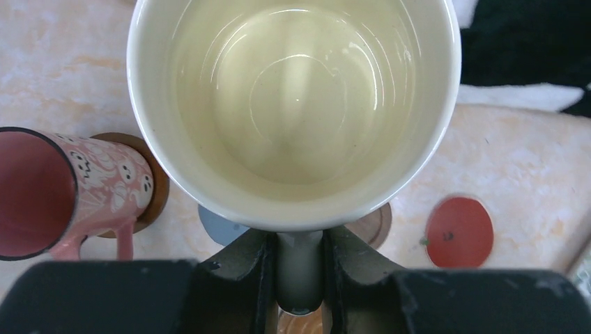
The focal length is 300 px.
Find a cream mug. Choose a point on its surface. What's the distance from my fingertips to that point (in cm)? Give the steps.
Where the fingertips would meet: at (300, 206), depth ≈ 14.9 cm
Cream mug: at (294, 92), depth ≈ 12.9 cm
Forward = object depth - fingertip depth = 12.9 - 14.9 = -2.0 cm
Right of the fingertips ≈ -0.3 cm
Down from the fingertips ≈ -5.1 cm
Straight-line distance = √(forward² + right² + down²) = √((-2.0)² + (-0.3)² + (-5.1)²) = 5.5 cm
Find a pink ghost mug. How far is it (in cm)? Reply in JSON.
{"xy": [77, 181], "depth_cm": 19.3}
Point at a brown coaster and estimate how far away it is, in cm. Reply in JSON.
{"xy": [148, 216], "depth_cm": 31.0}
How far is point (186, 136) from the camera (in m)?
0.10
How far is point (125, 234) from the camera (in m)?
0.27
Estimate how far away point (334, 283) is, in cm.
8.5
